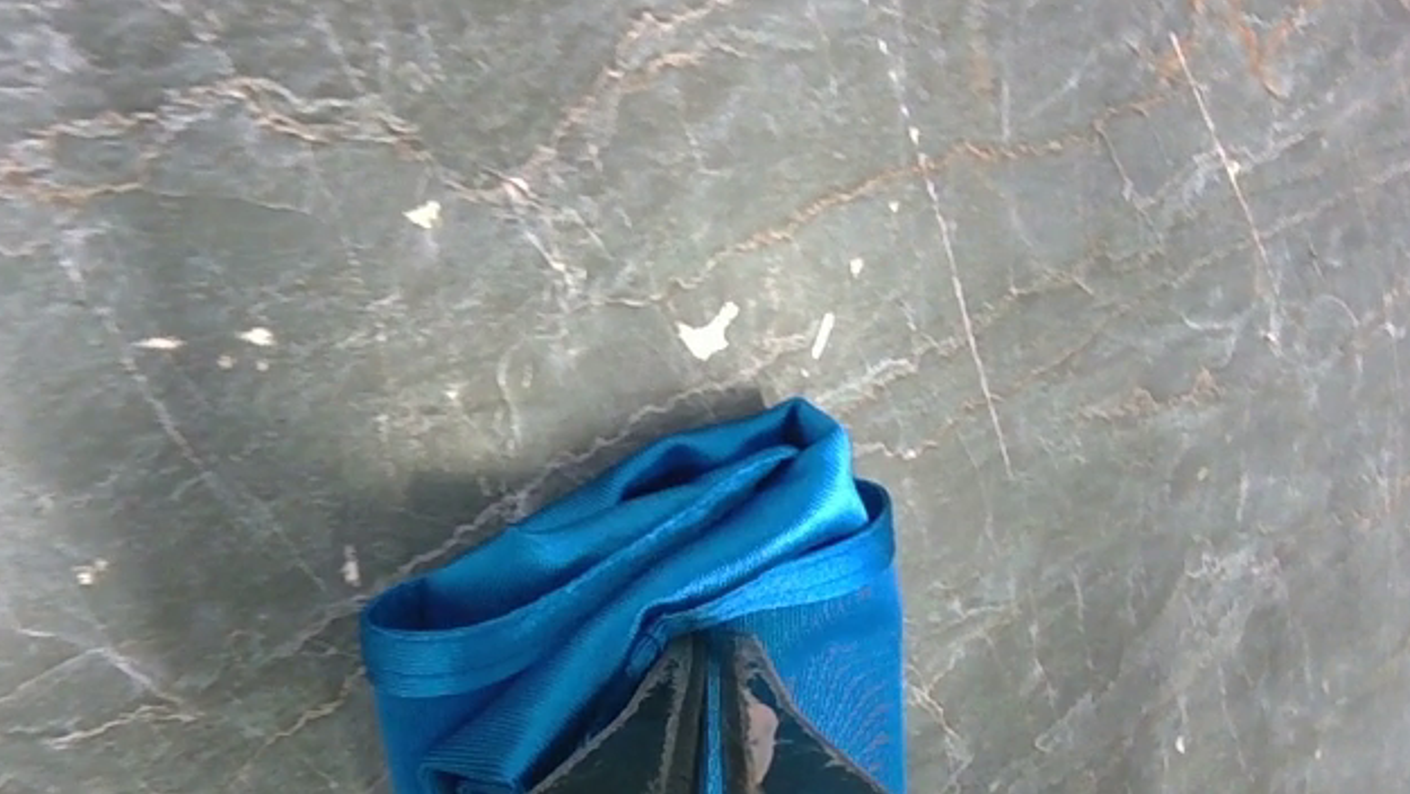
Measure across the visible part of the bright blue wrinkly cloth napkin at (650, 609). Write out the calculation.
True size ≈ 8.6 cm
Edges: (361, 628), (897, 594)
Size in the image = sqrt((897 - 361)^2 + (628 - 594)^2) = 537 px
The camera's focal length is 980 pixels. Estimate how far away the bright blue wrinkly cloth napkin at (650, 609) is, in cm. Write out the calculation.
Distance from the camera = focal length * true size / size in the image = 980 * 8.6 / 537 = 15.7 cm
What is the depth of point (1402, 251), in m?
0.260
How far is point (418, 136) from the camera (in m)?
0.125
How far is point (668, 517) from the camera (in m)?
0.143
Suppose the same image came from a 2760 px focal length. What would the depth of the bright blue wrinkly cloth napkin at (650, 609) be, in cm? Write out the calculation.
Distance from the camera = focal length * true size / size in the image = 2760 * 8.6 / 537 = 44.2 cm
